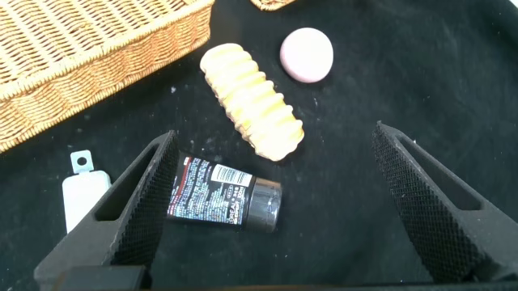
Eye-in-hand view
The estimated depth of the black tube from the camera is 234mm.
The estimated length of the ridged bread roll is 143mm.
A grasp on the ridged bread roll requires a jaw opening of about 61mm.
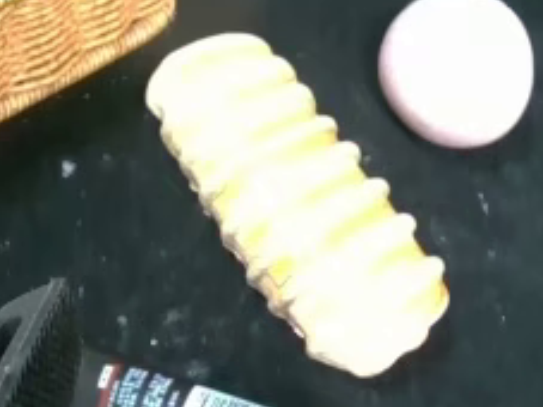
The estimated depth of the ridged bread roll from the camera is 276mm.
